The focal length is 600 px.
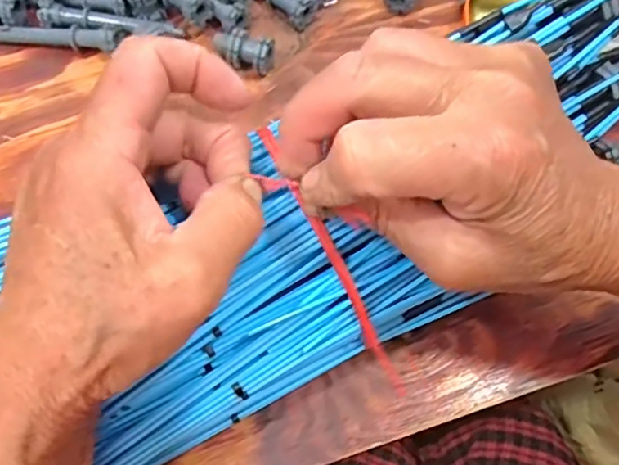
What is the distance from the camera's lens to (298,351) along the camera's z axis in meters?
0.276

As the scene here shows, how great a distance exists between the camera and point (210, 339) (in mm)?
244

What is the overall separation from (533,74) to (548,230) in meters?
0.053

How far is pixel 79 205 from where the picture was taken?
0.611 ft

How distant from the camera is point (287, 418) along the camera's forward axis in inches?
12.17

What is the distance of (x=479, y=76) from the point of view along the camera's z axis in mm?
193

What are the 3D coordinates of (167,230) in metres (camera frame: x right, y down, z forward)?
(-0.047, -0.001, 0.200)

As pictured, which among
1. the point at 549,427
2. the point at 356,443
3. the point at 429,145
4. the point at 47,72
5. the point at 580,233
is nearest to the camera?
the point at 429,145

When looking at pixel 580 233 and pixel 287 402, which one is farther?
pixel 287 402

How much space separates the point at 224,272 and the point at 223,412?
10.6 cm

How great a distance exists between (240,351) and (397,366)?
4.00 inches

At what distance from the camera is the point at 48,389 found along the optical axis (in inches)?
7.22

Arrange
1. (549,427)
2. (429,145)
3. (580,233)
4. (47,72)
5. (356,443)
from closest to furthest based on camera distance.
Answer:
1. (429,145)
2. (580,233)
3. (356,443)
4. (47,72)
5. (549,427)

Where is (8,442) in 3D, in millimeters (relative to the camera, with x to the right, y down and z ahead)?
(-90, 63, 182)

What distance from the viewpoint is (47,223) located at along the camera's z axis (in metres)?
0.189

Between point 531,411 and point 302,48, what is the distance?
370 millimetres

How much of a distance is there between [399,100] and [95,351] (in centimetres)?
12.3

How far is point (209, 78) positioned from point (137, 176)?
0.165 feet

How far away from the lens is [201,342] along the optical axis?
0.795 feet

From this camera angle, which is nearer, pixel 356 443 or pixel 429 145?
pixel 429 145

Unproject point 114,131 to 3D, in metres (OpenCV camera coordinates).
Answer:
(-0.062, -0.032, 0.194)

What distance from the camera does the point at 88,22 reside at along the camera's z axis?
1.335 ft

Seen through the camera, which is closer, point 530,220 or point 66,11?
point 530,220
